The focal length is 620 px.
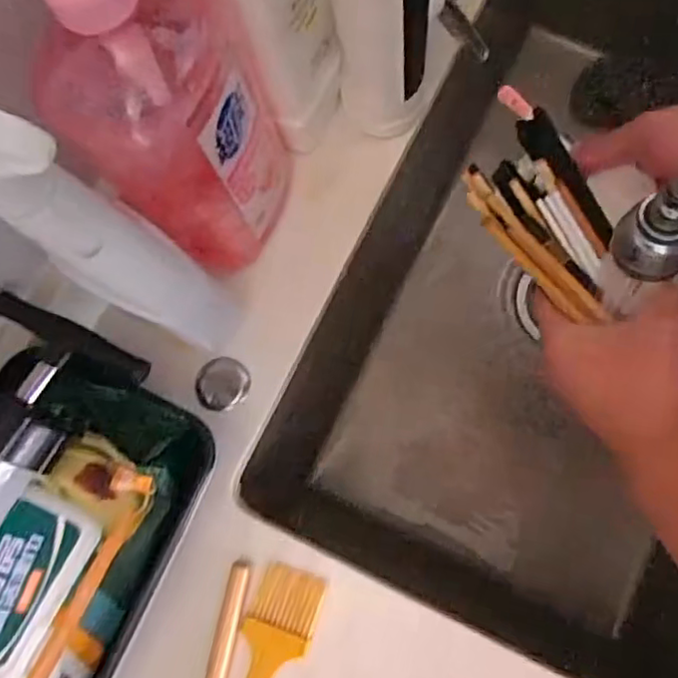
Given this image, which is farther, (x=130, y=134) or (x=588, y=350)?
(x=588, y=350)

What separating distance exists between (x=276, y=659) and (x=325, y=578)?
53 millimetres

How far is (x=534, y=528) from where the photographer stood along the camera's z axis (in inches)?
22.84

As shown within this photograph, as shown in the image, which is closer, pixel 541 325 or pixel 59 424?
pixel 59 424

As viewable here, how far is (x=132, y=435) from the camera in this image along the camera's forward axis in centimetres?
37.1

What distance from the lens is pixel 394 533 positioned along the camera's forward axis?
1.921 ft

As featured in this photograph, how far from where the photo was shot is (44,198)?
0.865 feet

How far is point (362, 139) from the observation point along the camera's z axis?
0.452m

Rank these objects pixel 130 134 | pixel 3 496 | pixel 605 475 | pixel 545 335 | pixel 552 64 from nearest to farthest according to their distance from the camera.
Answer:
pixel 130 134, pixel 3 496, pixel 545 335, pixel 605 475, pixel 552 64

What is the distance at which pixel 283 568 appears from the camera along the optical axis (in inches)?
15.83

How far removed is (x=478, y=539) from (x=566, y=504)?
0.314 ft

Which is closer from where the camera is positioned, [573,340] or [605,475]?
[573,340]

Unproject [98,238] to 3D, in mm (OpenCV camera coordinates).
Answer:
(-106, -45, 288)

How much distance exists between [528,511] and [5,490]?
0.441 metres

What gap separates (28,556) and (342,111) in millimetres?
345

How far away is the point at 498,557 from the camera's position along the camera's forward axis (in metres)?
0.568

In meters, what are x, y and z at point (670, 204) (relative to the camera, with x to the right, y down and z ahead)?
(0.150, -0.060, 0.265)

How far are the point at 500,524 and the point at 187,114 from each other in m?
0.466

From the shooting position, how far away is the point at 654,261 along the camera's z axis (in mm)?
295

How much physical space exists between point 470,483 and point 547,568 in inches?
4.22

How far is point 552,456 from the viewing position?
620 mm

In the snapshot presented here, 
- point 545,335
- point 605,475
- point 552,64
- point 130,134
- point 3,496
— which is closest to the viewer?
point 130,134

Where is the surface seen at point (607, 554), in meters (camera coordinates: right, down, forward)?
(0.248, 0.199, 0.552)
